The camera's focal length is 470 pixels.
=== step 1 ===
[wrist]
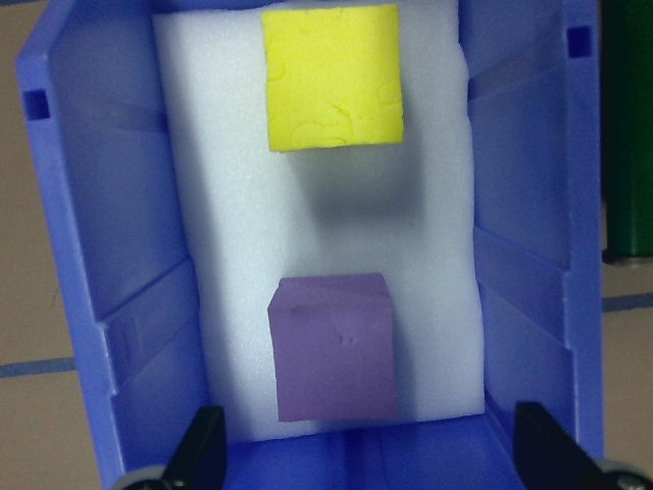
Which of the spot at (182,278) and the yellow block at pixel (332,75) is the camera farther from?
I'd go with the spot at (182,278).
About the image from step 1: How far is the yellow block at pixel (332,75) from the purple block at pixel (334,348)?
Somewhere around 5 in.
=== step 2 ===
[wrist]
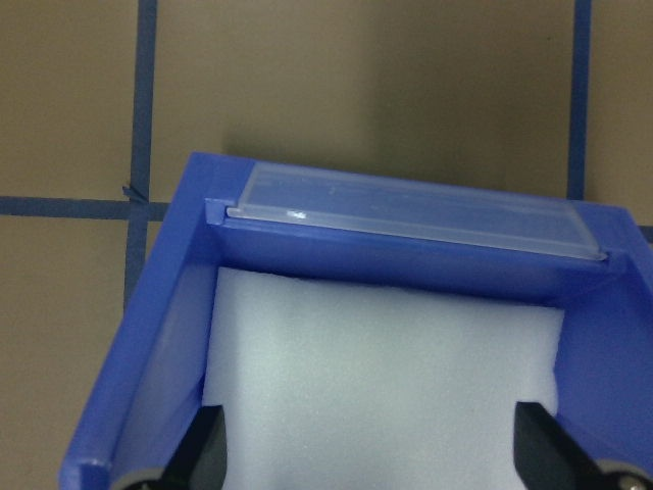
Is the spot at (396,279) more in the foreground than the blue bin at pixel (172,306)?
no
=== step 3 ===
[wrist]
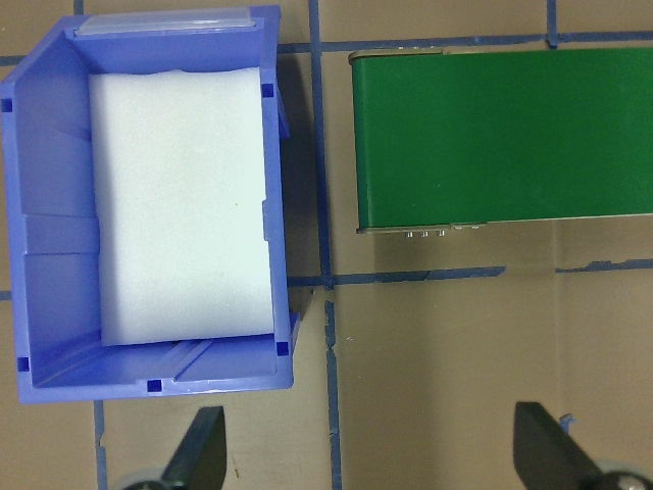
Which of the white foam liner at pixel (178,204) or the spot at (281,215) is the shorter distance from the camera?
I'd say the spot at (281,215).
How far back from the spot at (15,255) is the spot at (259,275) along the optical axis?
4 in.
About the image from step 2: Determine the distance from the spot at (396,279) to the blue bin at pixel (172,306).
I get 4 in.
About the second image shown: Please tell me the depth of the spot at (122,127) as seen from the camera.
Its depth is about 10 in.
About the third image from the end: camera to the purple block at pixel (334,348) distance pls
Roughly 9 in from the viewpoint.
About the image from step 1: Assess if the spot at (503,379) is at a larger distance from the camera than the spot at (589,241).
yes
